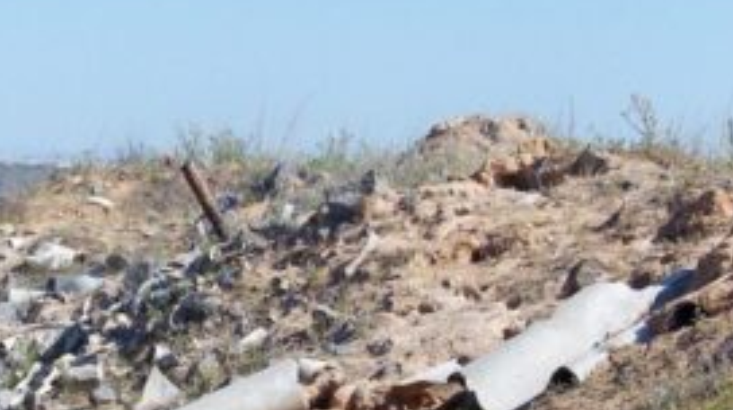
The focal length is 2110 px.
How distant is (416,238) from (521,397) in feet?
8.89

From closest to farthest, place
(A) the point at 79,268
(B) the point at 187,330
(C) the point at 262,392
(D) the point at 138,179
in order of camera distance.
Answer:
(C) the point at 262,392
(B) the point at 187,330
(A) the point at 79,268
(D) the point at 138,179

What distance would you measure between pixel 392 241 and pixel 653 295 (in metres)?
1.93

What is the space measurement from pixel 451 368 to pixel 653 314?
0.89 m

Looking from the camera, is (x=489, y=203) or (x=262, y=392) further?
(x=489, y=203)

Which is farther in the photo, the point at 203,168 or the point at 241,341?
the point at 203,168

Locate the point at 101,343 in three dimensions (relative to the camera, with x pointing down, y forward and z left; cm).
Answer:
(73, 1105, 140)

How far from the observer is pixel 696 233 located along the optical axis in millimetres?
10290

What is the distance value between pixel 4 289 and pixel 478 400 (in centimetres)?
528

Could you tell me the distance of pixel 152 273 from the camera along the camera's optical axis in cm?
1208

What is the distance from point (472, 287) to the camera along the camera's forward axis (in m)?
10.5

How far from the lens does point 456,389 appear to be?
28.6 ft

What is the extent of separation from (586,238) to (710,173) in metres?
1.12

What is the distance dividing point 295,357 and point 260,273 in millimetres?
1624

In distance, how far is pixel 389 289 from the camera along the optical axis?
10.5 metres

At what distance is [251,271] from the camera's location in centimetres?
1152

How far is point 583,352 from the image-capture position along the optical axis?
8.90 meters

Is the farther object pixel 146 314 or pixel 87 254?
pixel 87 254

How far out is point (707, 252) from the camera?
9806 mm

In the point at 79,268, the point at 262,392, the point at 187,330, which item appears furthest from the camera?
the point at 79,268

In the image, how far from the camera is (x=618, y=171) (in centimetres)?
1186

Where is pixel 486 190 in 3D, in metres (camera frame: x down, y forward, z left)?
(-0.08, 11.91, -0.67)

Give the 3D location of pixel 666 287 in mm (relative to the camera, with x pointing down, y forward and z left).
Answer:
(372, 9623, -1343)
